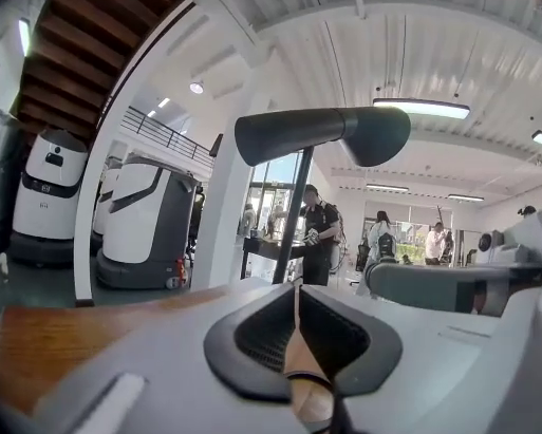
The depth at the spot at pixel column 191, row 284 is 1.3 metres.
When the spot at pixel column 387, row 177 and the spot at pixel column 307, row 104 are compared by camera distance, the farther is the spot at pixel column 387, row 177.
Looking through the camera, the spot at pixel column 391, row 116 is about 0.2 metres away.
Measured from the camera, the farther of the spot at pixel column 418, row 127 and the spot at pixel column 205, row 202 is the spot at pixel column 418, row 127.
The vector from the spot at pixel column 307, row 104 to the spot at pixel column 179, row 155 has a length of 5.7 metres.
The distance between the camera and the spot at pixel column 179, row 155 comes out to 5.9 metres.
